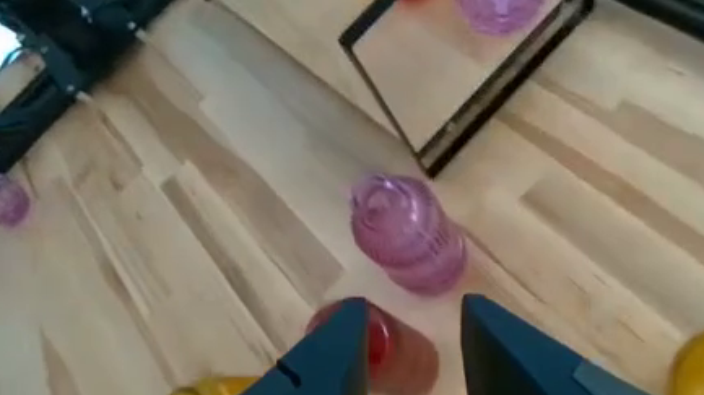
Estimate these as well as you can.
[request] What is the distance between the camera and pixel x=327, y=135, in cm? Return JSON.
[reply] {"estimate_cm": 50.4}
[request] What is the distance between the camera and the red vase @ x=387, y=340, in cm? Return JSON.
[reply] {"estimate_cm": 29.6}
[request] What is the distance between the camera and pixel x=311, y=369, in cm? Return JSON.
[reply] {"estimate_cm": 7.1}
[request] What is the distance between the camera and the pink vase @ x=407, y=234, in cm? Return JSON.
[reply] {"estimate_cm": 32.9}
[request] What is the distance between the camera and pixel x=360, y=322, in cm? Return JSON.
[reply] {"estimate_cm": 8.9}
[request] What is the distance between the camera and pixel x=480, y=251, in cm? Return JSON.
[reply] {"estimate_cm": 40.3}
